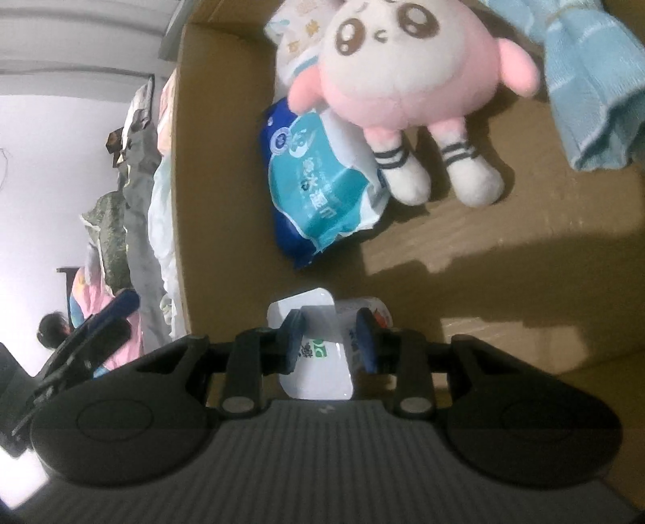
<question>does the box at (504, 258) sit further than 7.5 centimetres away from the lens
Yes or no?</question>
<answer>Yes.</answer>
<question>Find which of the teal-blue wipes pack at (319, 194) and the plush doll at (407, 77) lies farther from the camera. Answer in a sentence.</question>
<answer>The teal-blue wipes pack, it's more distant.</answer>
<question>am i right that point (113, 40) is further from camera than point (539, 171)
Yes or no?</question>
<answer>Yes.</answer>
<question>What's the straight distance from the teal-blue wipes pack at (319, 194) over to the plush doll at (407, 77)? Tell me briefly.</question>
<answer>Looks like 9.2 centimetres.</answer>
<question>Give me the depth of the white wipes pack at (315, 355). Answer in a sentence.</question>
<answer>I'd estimate 12.6 centimetres.</answer>
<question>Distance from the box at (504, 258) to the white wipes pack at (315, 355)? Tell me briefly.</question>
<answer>approx 11.3 centimetres</answer>
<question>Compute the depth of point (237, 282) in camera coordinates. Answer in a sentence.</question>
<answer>I'd say 18.7 centimetres.</answer>
